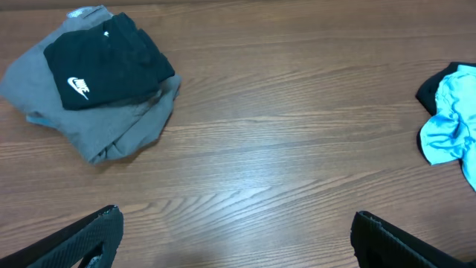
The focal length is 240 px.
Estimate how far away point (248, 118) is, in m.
0.57
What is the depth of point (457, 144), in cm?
56.4
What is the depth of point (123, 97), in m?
0.43
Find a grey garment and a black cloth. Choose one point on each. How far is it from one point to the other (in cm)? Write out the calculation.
Grey garment: pixel (108, 130), depth ≈ 43.5 cm
Black cloth: pixel (108, 63), depth ≈ 43.6 cm
Difference across the image ≈ 12.2 cm
Depth difference = 43.6 - 43.5 = 0.1 cm
Total distance = √(difference across the image² + depth difference²) = √(12.2² + 0.1²) = 12.2 cm
